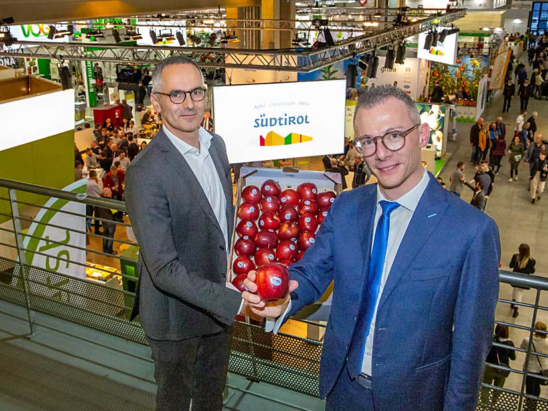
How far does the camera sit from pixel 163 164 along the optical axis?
196 centimetres

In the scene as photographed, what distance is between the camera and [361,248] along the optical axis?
171cm

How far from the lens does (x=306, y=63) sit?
11.1 metres

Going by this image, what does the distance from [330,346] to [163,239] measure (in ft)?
2.14

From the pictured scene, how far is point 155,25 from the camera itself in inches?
781

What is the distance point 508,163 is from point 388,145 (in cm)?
1531

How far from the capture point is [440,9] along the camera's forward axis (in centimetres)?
1868

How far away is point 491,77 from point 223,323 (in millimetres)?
22893

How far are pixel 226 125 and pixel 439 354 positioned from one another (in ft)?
21.7

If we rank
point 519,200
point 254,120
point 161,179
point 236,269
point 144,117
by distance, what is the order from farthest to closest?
point 144,117, point 519,200, point 254,120, point 236,269, point 161,179

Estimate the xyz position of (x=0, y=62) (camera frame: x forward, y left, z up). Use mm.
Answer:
(23054, 11041, 5776)

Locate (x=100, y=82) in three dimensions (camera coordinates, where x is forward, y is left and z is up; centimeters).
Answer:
(2384, 726, 515)

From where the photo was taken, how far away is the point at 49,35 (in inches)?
564

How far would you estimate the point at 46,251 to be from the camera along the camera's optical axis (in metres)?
3.90

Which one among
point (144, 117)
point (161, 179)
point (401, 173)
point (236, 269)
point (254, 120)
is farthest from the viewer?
point (144, 117)

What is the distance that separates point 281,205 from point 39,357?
164 cm

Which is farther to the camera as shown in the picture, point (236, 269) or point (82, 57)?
point (82, 57)

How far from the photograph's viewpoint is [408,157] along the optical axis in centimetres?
159

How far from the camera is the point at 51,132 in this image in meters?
9.21

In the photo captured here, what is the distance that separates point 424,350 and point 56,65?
2339cm

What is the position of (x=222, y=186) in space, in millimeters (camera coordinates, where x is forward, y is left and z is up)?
(2244, 204, 73)

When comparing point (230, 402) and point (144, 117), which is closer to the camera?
point (230, 402)

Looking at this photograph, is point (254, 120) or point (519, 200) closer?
point (254, 120)
